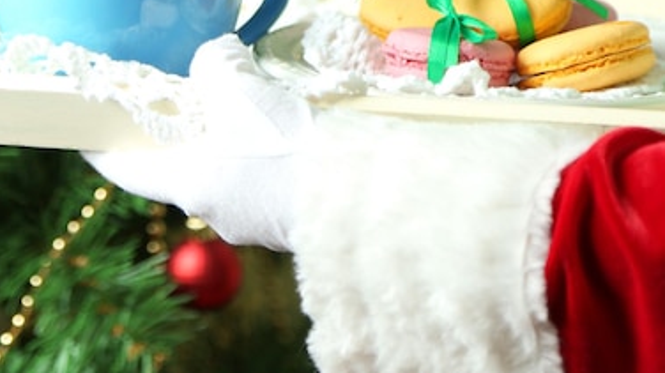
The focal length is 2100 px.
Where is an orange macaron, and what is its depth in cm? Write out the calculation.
Location: (588, 57)
Edge pixels: (517, 69), (651, 46)
Apparent size = √((651 - 517)² + (69 - 46)²) = 136 px
Physical size ≈ 5.8 cm
Depth = focal length · physical size / apparent size = 2100 · 5.8 / 136 = 89.6 cm
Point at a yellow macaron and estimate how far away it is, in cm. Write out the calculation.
Location: (469, 2)
Edge pixels: (358, 11), (572, 0)
Apparent size = √((572 - 358)² + (11 - 0)²) = 214 px
Physical size ≈ 9.6 cm
Depth = focal length · physical size / apparent size = 2100 · 9.6 / 214 = 94.2 cm
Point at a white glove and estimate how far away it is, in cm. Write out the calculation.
Location: (225, 152)
Edge pixels: (204, 220), (252, 57)
Apparent size = √((252 - 204)² + (220 - 57)²) = 170 px
Physical size ≈ 7.0 cm
Depth = focal length · physical size / apparent size = 2100 · 7.0 / 170 = 86.5 cm
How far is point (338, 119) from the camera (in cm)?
86.2
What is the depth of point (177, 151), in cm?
88.3
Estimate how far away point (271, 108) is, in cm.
86.6
